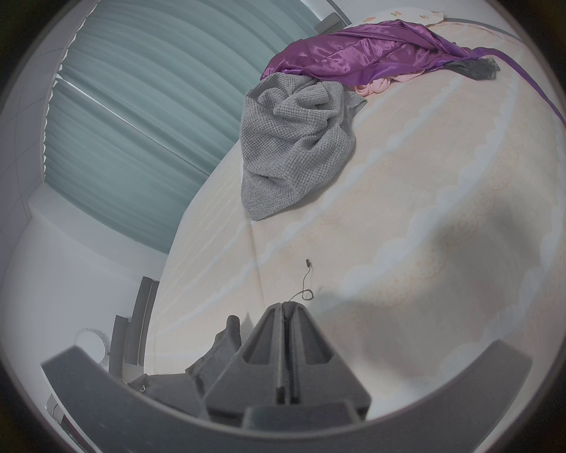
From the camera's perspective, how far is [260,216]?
0.645 feet

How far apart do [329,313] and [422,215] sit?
9.0cm

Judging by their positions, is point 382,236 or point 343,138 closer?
point 382,236

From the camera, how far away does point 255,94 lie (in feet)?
0.489

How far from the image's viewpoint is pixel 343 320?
86mm

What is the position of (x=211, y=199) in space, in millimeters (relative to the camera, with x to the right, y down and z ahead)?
(-271, -102, 544)

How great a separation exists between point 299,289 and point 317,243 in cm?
4.1

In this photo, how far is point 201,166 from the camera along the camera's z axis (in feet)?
4.294

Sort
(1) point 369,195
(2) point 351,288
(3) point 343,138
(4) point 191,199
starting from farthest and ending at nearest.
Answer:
1. (4) point 191,199
2. (3) point 343,138
3. (1) point 369,195
4. (2) point 351,288

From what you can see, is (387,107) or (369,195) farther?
(387,107)

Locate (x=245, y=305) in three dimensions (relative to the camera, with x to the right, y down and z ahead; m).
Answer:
(-0.041, 0.087, 0.154)

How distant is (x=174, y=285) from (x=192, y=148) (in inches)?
49.47

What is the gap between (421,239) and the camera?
73mm

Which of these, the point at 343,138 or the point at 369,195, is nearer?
the point at 369,195

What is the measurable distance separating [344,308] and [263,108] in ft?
0.669

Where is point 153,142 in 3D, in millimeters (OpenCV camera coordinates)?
(-1190, -772, 1023)

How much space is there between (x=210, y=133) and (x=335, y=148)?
1.406m

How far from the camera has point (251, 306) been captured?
0.486 feet

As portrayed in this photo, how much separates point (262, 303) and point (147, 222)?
90.37 inches

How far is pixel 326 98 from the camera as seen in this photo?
140mm

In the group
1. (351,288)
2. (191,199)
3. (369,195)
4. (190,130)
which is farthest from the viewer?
(191,199)

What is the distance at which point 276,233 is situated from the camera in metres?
0.174

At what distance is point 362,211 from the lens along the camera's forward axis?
112 mm
